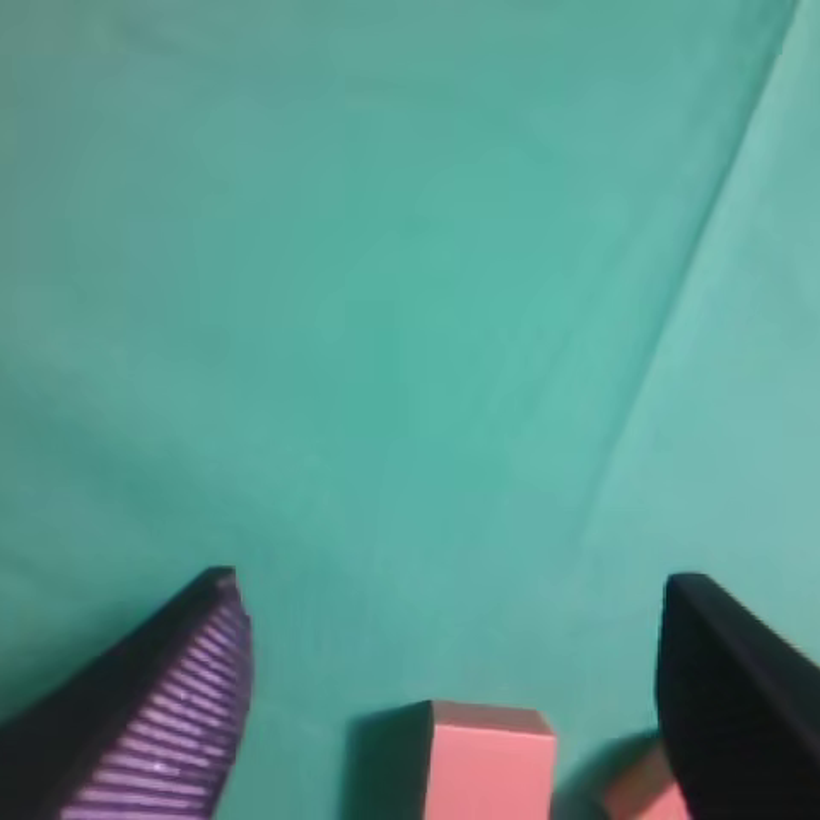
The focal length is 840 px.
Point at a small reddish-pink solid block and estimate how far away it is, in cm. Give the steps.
Pixel: (491, 767)
Endpoints: (431, 760), (552, 770)
Apparent size = √((552 - 431)² + (770 - 760)²) = 121 px
Actual size ≈ 3.3 cm
Distance = focal length × actual size / apparent size = 840 × 3.3 / 121 = 22.9 cm
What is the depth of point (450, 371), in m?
0.273
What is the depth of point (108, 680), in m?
0.086
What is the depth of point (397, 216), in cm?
28.1
